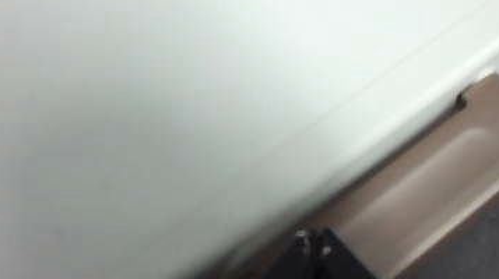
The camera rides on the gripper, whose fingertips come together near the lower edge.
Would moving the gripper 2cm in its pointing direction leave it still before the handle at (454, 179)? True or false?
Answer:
true
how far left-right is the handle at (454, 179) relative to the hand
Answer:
1.4in right
